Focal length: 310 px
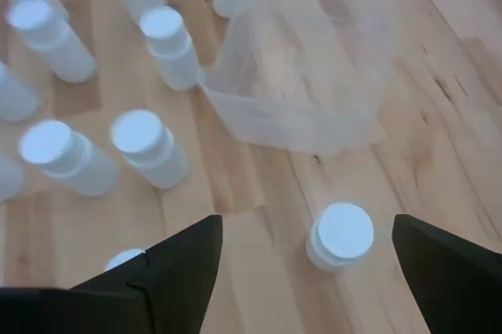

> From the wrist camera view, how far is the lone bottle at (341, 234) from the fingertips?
91mm.
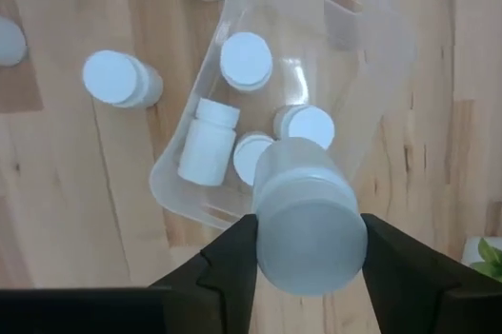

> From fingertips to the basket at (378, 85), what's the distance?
240mm.
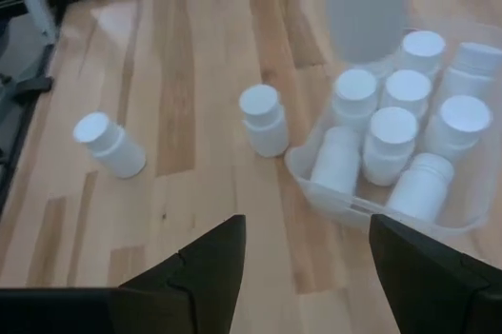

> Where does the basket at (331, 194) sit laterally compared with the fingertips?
Right 30mm.
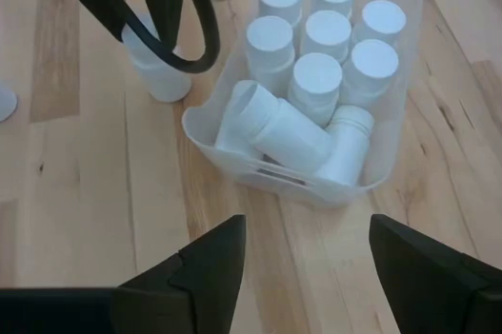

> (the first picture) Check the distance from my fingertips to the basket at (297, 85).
238mm.
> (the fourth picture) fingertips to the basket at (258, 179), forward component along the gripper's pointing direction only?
150mm.
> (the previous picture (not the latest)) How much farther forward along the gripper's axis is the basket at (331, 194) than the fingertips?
128mm.
